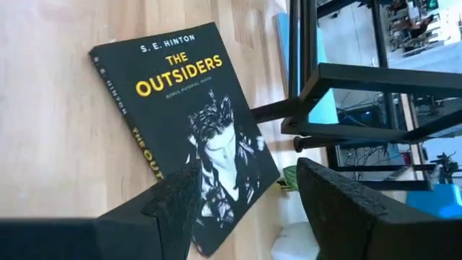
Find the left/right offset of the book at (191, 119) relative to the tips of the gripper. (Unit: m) 0.049 m left.
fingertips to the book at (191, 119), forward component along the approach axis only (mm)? 127 mm forward.
